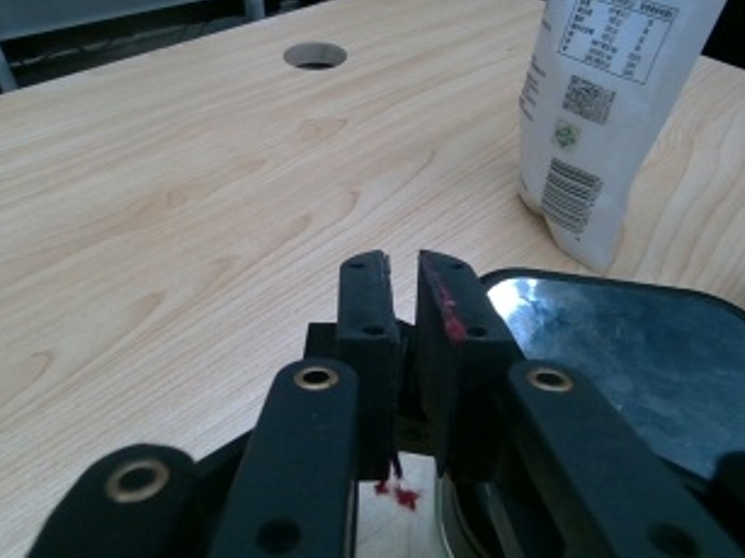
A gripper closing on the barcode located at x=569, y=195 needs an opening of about 2.1cm.
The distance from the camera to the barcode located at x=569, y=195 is 24.5cm.
